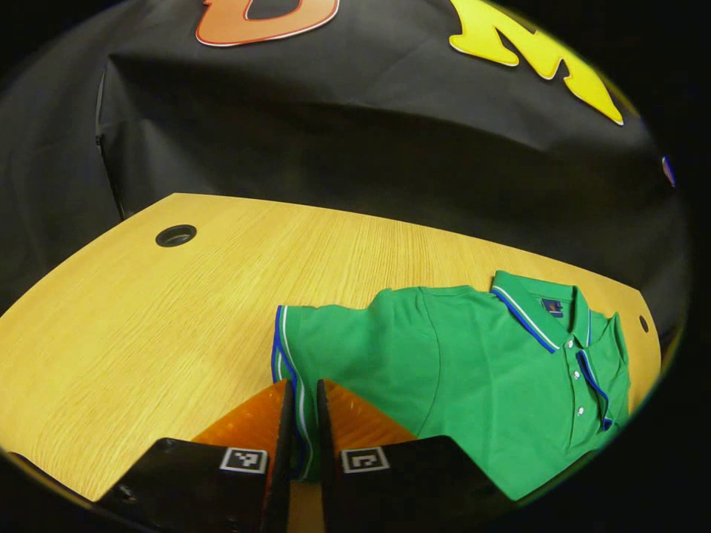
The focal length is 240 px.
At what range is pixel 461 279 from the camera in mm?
235

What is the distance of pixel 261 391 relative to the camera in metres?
0.110

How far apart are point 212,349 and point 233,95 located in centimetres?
38.1

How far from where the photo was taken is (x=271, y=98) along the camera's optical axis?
0.237 meters

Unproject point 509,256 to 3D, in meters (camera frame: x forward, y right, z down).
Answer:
(0.295, 0.229, -0.017)

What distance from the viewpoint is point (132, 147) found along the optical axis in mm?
279

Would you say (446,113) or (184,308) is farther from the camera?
(446,113)

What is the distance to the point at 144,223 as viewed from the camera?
0.250m

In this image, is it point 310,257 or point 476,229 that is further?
point 476,229

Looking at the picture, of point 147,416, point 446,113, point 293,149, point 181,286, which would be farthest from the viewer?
point 293,149

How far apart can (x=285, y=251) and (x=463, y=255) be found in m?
0.212

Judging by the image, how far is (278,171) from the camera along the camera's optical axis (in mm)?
320

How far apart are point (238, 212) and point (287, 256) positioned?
14.5 cm

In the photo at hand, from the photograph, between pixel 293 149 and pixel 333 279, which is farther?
pixel 293 149

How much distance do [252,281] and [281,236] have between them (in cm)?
9.0

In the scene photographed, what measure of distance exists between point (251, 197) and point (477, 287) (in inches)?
14.37

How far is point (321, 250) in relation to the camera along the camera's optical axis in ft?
0.814

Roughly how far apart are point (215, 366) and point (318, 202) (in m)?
0.297

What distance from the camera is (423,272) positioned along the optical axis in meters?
0.236

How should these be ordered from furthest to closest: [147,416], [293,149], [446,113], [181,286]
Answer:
1. [293,149]
2. [446,113]
3. [181,286]
4. [147,416]

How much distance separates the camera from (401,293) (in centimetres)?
20.2

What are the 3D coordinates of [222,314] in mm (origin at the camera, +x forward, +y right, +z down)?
(154, -98, 42)

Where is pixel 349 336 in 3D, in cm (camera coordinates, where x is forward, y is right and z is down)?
(16.0, -0.3, 5.5)
